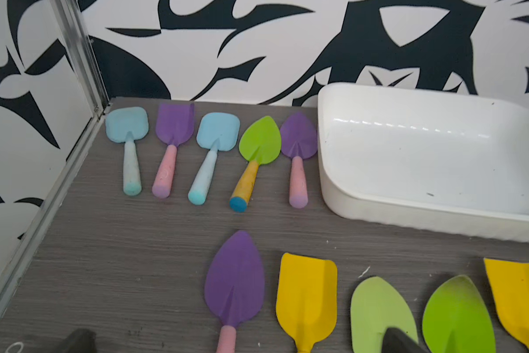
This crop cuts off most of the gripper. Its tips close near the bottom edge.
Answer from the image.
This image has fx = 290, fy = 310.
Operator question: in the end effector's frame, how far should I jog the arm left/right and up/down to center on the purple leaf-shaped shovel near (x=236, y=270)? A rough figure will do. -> 0.01m to the right; 0.17m down
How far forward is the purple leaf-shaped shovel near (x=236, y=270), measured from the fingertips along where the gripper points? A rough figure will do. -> 0.21m
